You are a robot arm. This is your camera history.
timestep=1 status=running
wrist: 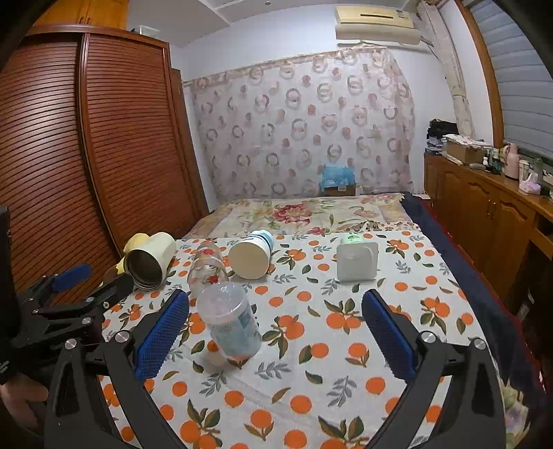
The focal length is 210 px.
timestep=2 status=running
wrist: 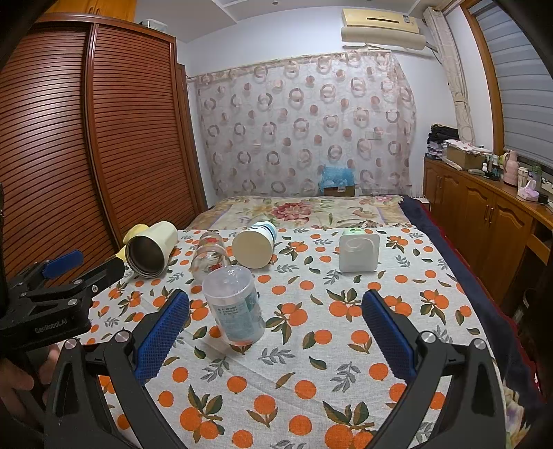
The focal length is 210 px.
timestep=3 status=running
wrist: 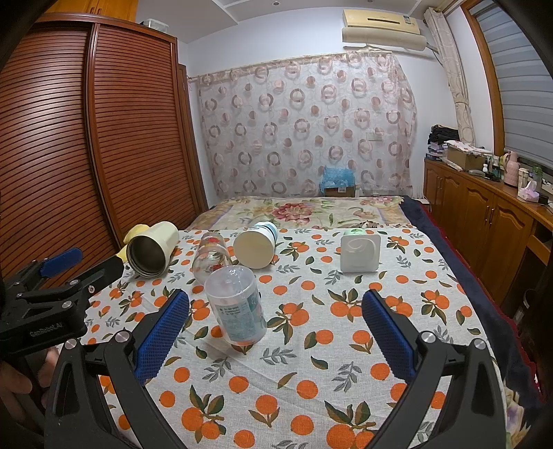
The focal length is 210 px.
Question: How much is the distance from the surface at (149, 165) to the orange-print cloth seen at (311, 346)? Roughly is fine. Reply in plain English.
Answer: Around 1.2 m, point to point.

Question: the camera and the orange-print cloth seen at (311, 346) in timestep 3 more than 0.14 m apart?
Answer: yep

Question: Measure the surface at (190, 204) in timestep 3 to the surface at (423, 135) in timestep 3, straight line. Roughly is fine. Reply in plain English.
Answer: Straight line: 2.3 m.

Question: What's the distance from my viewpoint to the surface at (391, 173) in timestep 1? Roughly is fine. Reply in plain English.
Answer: Maybe 1.9 m.

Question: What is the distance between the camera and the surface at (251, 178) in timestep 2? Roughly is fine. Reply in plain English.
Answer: 2.3 m, roughly.

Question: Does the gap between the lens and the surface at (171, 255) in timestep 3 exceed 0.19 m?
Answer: yep

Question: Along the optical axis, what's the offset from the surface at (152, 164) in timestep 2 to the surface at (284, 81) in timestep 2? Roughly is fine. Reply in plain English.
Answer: Around 0.7 m, I think.

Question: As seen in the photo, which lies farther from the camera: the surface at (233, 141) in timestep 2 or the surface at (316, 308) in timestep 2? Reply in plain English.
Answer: The surface at (233, 141) in timestep 2 lies farther out.

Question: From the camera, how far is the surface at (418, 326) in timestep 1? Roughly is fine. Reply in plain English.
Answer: Its depth is about 0.2 m.

